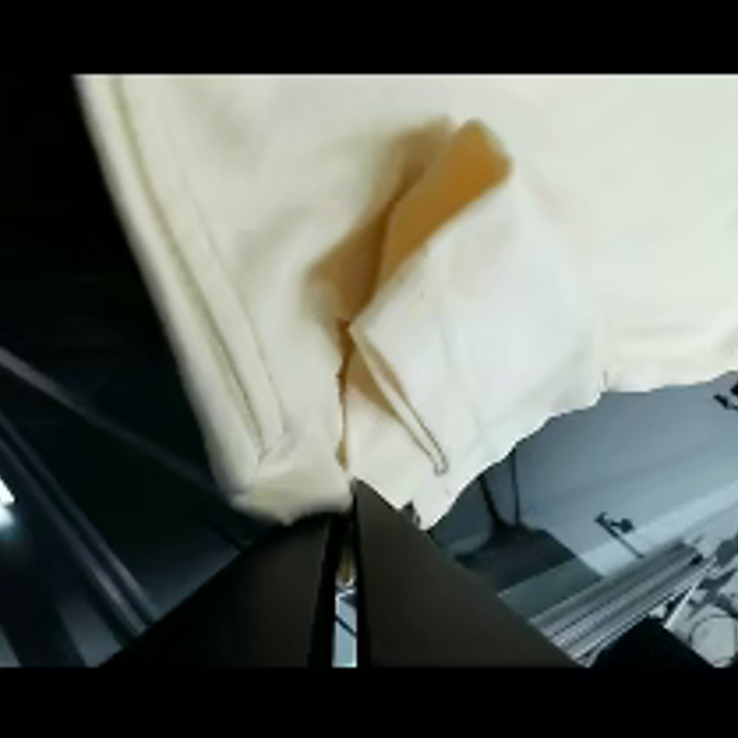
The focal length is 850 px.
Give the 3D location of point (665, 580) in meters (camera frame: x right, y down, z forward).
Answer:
(0.246, 0.176, 0.710)

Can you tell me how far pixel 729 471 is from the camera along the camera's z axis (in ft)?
2.17

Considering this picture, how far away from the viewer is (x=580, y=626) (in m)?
0.61

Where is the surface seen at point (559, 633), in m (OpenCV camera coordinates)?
(0.130, 0.181, 0.578)

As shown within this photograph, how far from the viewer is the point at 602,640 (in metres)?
0.61

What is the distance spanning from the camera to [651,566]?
2.200ft

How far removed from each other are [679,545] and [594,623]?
0.460 feet

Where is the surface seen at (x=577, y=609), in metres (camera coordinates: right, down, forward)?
(0.143, 0.166, 0.586)

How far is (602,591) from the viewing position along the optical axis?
60.4 cm

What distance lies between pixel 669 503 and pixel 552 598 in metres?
0.13

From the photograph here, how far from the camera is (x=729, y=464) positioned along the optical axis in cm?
64.9

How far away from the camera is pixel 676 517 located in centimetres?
63.3

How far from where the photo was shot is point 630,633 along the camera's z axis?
0.64 metres

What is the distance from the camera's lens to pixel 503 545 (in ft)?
1.39
